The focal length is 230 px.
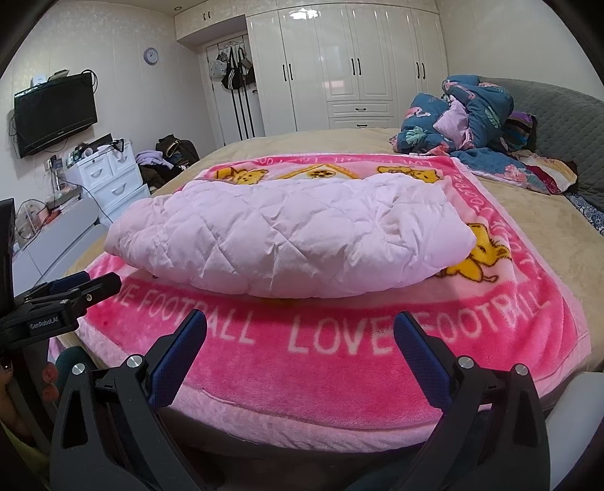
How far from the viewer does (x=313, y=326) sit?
0.263 metres

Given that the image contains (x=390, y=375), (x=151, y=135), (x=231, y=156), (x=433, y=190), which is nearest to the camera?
(x=390, y=375)

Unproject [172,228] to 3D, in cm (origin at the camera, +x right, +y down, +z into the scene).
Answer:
(-19.1, -3.0, 30.8)

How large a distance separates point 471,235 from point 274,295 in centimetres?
24.0

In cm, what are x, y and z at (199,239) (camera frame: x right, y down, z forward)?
(-13.3, -1.1, 28.6)

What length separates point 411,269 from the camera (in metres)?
0.220

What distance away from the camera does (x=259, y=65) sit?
2.089m

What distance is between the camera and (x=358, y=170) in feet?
2.341

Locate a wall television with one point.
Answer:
(56, 110)

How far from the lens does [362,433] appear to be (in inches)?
6.36

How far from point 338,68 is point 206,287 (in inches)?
110.33

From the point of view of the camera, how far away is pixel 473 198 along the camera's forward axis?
19.02 inches

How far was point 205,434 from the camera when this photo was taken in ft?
0.586

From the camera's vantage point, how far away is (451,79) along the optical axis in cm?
89.1

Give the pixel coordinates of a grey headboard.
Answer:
(558,125)

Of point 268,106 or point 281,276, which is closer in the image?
point 281,276

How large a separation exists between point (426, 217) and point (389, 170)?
529 millimetres

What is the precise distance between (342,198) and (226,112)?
357.3 cm

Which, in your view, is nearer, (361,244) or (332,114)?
(361,244)
